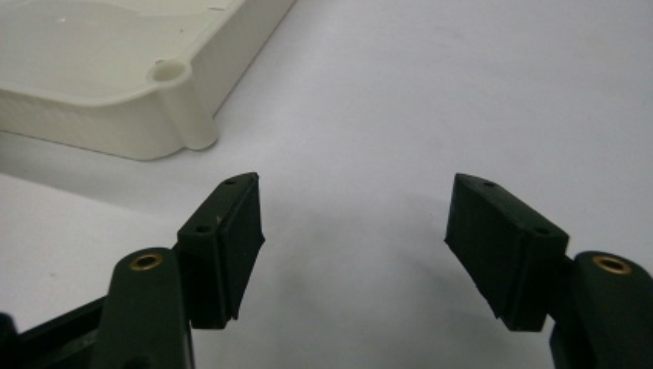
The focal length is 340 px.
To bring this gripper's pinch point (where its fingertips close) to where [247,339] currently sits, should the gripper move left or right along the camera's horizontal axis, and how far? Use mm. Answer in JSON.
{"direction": "left", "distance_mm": 33}

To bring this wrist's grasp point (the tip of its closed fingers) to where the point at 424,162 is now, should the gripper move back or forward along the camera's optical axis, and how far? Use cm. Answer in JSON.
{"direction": "forward", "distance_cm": 2.8}

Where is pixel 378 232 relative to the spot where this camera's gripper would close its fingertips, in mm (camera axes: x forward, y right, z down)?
(10, 10, 11)

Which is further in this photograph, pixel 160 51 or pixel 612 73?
pixel 160 51

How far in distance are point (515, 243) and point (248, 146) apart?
0.377 feet

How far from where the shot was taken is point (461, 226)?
0.089 m

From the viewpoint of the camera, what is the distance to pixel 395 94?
0.546 ft

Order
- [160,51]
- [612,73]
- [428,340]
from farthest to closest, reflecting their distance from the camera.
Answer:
[160,51] > [612,73] > [428,340]

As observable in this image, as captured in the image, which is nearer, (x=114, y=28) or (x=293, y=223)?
(x=293, y=223)

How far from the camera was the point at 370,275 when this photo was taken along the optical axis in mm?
113

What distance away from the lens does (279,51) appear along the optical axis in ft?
0.637

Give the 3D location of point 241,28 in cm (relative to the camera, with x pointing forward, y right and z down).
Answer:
(16.3, -4.1, -7.6)

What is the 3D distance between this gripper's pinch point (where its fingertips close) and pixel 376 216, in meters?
0.018

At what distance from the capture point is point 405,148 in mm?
145

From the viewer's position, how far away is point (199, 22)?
8.51 inches

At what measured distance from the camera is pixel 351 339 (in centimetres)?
10.2

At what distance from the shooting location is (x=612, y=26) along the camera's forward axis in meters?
0.190

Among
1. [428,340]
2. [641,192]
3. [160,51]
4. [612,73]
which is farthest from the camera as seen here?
[160,51]

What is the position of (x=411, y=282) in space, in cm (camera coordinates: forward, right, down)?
(11.1, 2.9, 3.3)

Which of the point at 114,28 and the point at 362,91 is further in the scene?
the point at 114,28

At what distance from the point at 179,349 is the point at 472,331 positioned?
0.287ft

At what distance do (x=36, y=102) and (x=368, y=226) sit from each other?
136mm

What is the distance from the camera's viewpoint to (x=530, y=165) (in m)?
0.136

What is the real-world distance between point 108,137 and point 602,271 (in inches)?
6.41

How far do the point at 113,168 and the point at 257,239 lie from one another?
9.4 centimetres

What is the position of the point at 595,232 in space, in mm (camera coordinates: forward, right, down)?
(118, 95, 17)

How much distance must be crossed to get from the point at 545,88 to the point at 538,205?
7.2 cm
